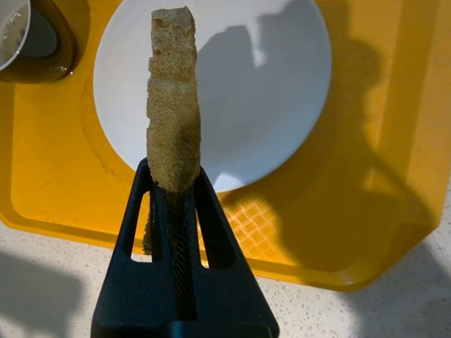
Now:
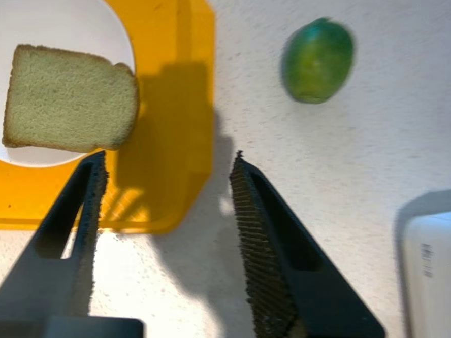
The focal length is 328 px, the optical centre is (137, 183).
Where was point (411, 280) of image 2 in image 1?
out of view
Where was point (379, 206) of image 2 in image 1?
out of view
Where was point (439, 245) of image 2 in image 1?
out of view
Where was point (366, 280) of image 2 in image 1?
out of view
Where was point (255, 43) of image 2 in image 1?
out of view
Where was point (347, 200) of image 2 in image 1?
out of view
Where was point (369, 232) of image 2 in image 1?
out of view
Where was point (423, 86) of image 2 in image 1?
out of view
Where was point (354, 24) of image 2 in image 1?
out of view
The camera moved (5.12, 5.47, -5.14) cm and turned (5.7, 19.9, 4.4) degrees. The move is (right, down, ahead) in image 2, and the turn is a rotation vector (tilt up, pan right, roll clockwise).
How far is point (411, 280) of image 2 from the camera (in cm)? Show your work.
Same point in image 1: out of view, so can't triangulate
Depth by eye ≈ 35.1 cm
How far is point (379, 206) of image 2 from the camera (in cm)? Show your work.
Same point in image 1: out of view, so can't triangulate
Depth by eye ≈ 37.9 cm
